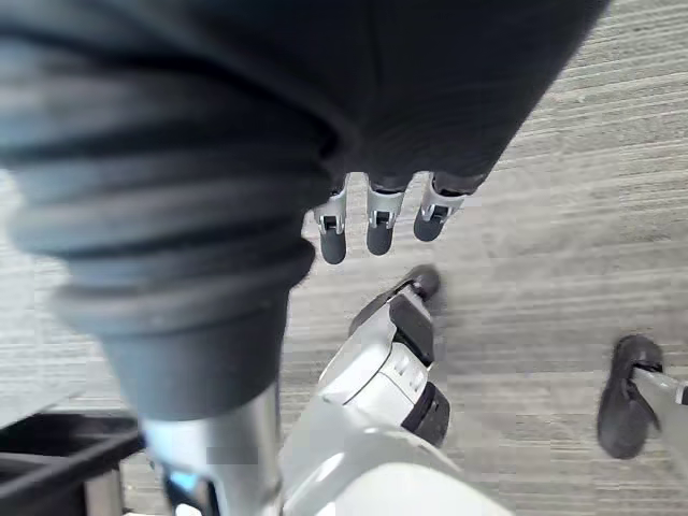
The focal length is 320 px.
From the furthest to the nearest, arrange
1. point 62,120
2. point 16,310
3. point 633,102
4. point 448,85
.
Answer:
point 16,310 > point 633,102 > point 448,85 > point 62,120

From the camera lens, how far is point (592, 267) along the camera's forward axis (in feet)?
1.71

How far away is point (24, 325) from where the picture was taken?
0.83m

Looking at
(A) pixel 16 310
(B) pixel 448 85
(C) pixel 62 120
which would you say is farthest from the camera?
(A) pixel 16 310

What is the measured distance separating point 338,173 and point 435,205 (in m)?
0.10

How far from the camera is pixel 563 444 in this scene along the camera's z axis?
550 mm

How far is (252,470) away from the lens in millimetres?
73

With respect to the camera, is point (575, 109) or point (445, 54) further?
point (575, 109)

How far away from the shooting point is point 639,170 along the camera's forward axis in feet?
1.62

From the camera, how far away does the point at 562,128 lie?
51.3 centimetres

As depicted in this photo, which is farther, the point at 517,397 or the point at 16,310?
the point at 16,310

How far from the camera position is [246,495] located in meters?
0.07

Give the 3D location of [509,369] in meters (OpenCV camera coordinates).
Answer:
(0.299, 0.167, 0.560)

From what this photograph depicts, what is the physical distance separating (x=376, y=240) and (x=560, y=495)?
0.65 m

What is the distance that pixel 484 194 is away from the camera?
0.54 m

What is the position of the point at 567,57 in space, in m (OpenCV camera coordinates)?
(0.050, -0.046, 0.069)

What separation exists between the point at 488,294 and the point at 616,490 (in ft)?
1.29

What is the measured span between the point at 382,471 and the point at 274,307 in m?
0.12

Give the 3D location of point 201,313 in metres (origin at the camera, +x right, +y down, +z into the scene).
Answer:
(-0.022, 0.007, 0.053)

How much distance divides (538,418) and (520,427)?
0.105 feet

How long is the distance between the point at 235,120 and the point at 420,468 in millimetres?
153

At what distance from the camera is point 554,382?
0.55 metres

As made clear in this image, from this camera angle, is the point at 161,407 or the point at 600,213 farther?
the point at 600,213
